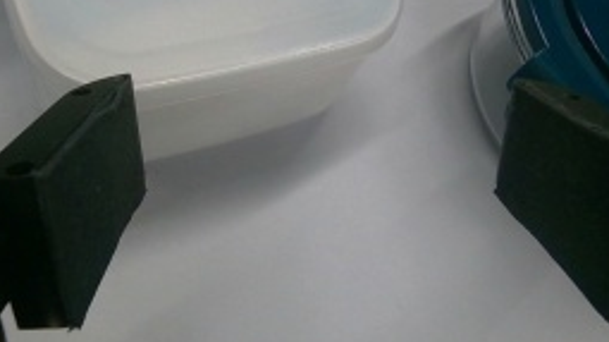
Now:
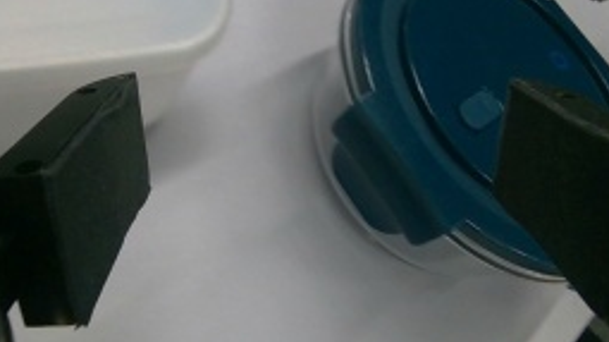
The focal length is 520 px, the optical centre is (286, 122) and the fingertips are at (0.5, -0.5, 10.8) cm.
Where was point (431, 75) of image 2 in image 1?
[601, 26]
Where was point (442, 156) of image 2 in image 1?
out of view
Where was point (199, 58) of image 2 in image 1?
[379, 47]
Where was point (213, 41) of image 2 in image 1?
[392, 29]
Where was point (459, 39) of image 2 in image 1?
out of view
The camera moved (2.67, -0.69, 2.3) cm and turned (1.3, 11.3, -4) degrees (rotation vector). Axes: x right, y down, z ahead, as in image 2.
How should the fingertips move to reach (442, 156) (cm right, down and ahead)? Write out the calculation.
Match in image 1: out of view, so can't triangulate
Depth ≈ 17.3 cm
Right of the camera = (x - centre x) × depth / focal length = (442 - 286) × 17.3 / 520 = 5.2 cm
Down from the camera = (y - centre y) × depth / focal length = (156 - 122) × 17.3 / 520 = 1.1 cm
Offset = (right, down, depth) - fingertips = (5.2, 1.1, 17.3) - (0.5, -0.5, 10.8) = (4.7, 1.6, 6.5) cm
Would the fingertips close on that exact spot? no
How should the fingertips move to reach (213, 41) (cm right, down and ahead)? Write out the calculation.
Match in image 1: (392, 29)
Lens distortion: small
Corrected for the turn = (392, 29) rotated by (-1.3, -11.3, 4) degrees = (294, 47)
Disparity in x = 294 - 213 = 81 px
Pixels from centre = 294 - 286 = 8 px
Depth = (focal length × move right - pixels from centre × move ahead) / disparity = (520 × 2.67 - 8 × 2.3) / 81 = (1388.4 - 18.4) / 81 = 1370 / 81 = 16.9 cm
Right of the camera = (x - centre x) × depth / focal length = (213 - 286) × 16.9 / 520 = -2.4 cm
Down from the camera = (y - centre y) × depth / focal length = (41 - 122) × 16.9 / 520 = -2.6 cm
Offset = (right, down, depth) - fingertips = (-2.4, -2.6, 16.9) - (0.5, -0.5, 10.8) = (-2.9, -2.1, 6.1) cm
Would the fingertips close on that exact spot? no
